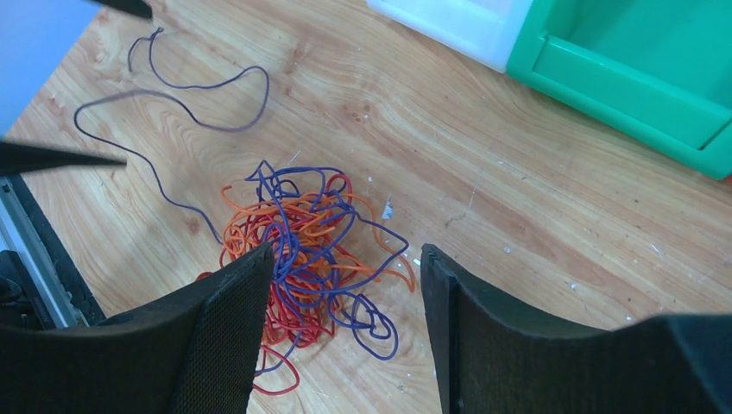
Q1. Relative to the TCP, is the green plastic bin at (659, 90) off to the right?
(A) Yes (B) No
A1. A

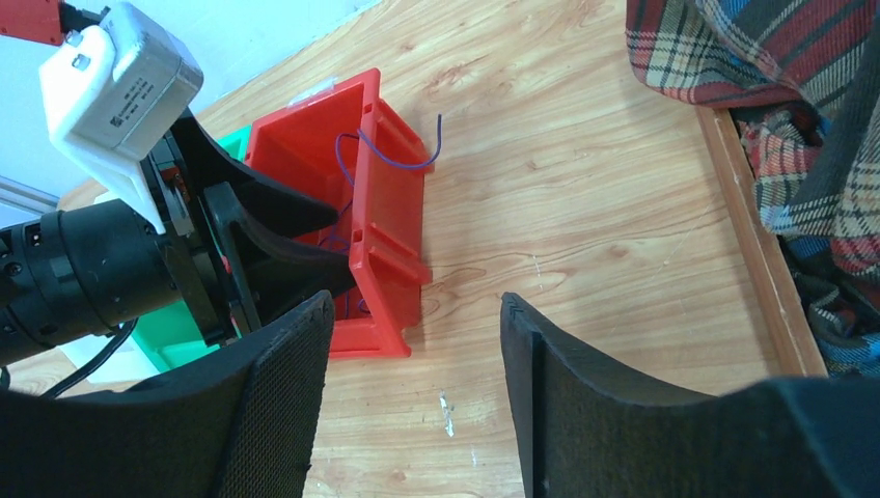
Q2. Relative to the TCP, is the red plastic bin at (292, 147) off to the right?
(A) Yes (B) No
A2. B

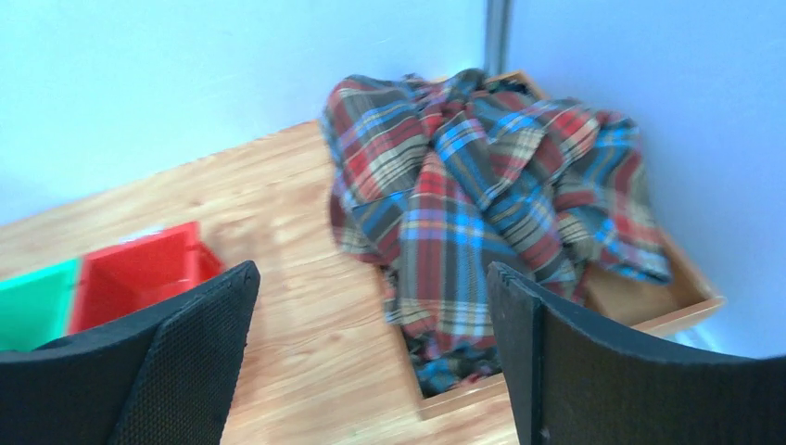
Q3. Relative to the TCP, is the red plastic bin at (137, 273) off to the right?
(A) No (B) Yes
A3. A

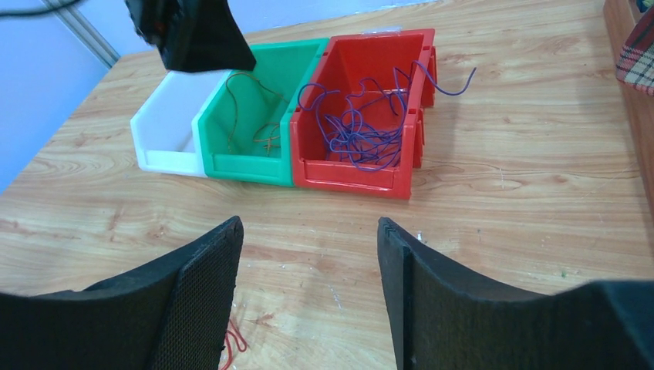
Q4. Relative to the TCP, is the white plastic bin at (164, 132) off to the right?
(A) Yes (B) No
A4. B

